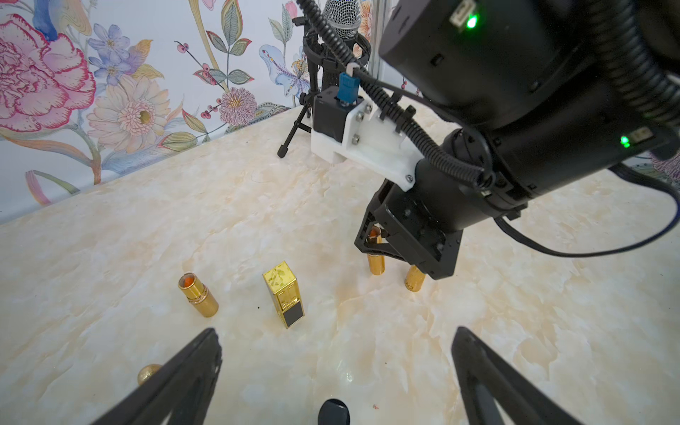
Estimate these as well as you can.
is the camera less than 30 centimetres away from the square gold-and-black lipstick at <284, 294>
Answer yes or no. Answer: yes
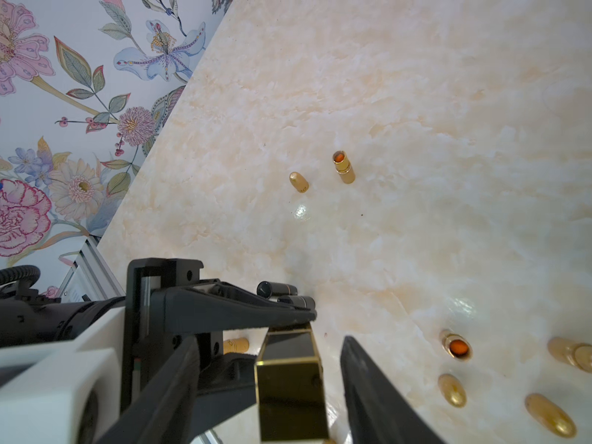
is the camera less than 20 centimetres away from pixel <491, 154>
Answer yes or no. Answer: no
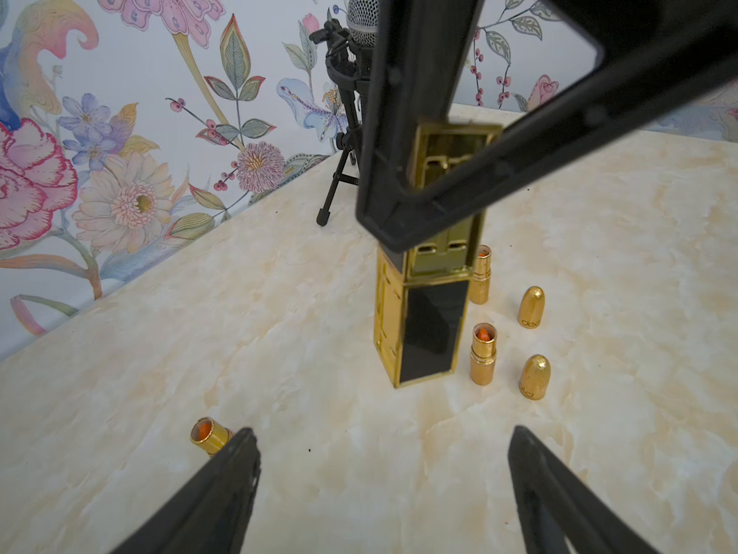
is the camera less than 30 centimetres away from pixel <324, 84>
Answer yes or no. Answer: no
